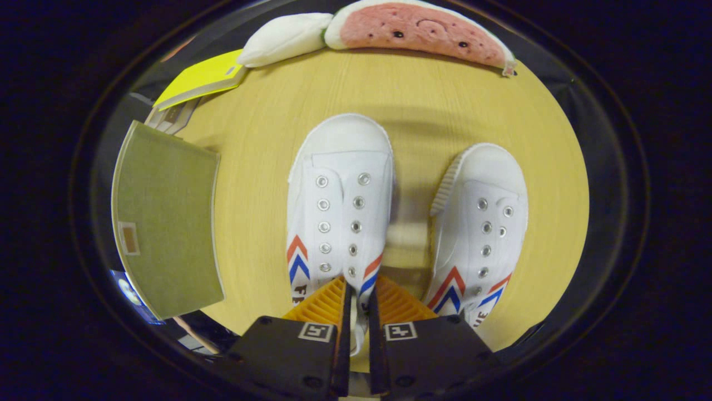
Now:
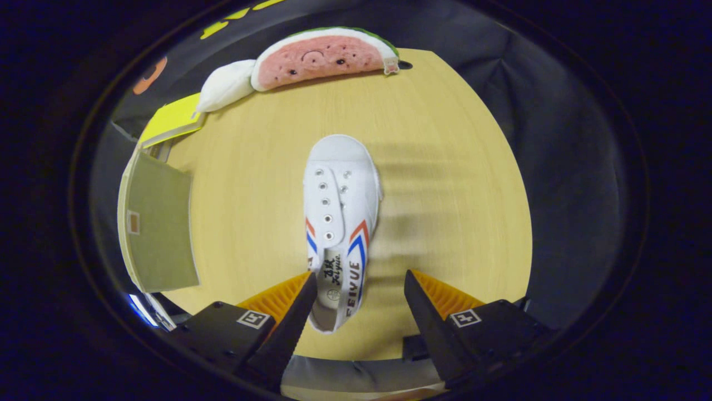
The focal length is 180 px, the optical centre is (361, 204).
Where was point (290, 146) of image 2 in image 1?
[399, 134]
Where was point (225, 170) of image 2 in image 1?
[273, 148]
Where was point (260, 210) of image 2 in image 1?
hidden
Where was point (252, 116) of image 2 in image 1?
[320, 76]
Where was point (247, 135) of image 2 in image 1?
[316, 100]
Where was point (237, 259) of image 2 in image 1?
[292, 287]
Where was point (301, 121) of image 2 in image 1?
[410, 100]
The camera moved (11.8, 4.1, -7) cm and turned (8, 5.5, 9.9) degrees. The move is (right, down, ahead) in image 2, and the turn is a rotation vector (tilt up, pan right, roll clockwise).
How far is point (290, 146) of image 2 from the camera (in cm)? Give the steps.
In image 1: (399, 134)
Lens distortion: too large to triangulate
Estimated depth ≈ 24.6 cm
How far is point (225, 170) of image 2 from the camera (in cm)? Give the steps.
In image 1: (273, 148)
Lens distortion: too large to triangulate
Estimated depth ≈ 24.8 cm
